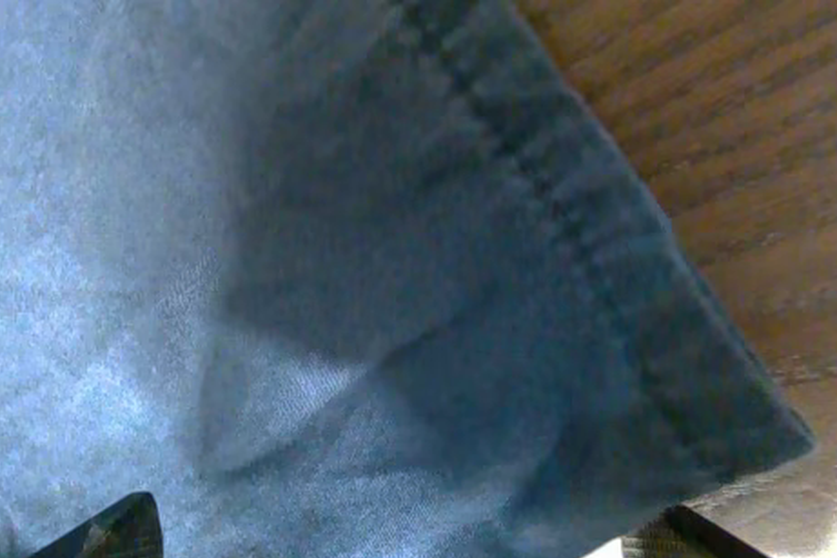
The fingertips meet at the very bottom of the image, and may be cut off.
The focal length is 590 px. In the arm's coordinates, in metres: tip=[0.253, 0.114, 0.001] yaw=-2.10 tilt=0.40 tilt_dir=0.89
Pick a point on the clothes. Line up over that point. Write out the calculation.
Clothes: pixel (271, 273)
Spot straight below the gripper: (414, 500)
Offset right in the picture ≈ -0.028 m
Offset up in the picture ≈ 0.038 m
Picture right, in the arm's axes = (cos(yaw), sin(yaw)) = (cos(-2.10), sin(-2.10)) = (-0.505, -0.863)
Picture up, in the arm's axes = (-sin(yaw), cos(yaw)) = (0.863, -0.505)
Move = offset right · picture right + offset up · picture up = -0.028 · (-0.505, -0.863) + 0.038 · (0.863, -0.505) = (0.047, 0.005) m
Target = tip + move = (0.253, 0.114) + (0.047, 0.005) = (0.300, 0.119) m
Distance to move = √(0.047² + 0.005²) = 0.047 m
Lined up before the move (within 0.02 m)? 0.047 ≥ 0.02, so no
